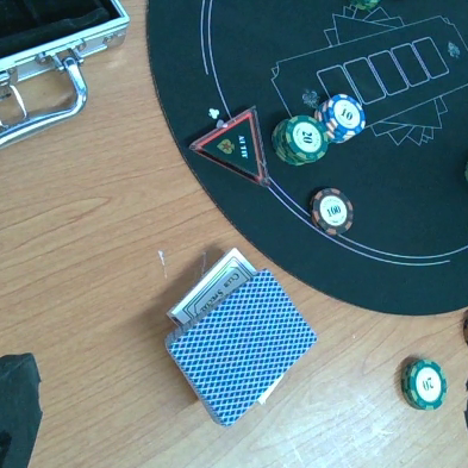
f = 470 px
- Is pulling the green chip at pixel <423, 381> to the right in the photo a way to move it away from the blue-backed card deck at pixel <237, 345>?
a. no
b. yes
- b.
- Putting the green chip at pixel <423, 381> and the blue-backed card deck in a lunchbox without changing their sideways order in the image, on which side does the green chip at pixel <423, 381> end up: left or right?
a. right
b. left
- a.
